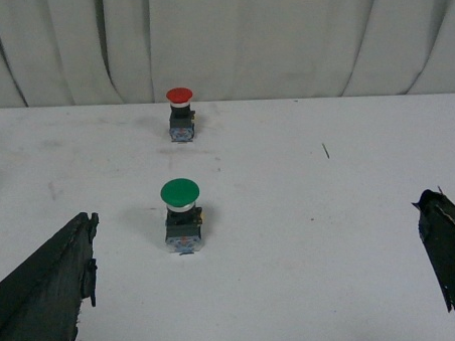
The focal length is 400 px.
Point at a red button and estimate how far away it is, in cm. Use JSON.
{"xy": [178, 95], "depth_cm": 57.5}
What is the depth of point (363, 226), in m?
0.447
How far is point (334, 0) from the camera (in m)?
0.600
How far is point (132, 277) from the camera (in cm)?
39.8
